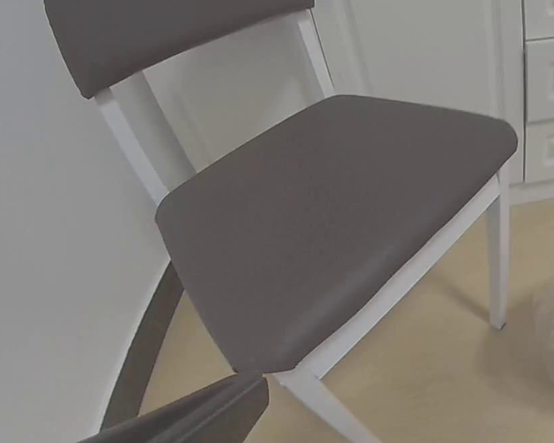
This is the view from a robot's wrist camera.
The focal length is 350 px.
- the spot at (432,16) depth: 537 millimetres
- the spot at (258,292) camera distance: 292 millimetres
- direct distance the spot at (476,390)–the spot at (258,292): 478 millimetres
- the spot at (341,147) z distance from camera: 428 millimetres
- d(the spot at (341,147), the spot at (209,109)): 456 millimetres
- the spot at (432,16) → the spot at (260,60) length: 348 millimetres
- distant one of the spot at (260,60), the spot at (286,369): The spot at (260,60)
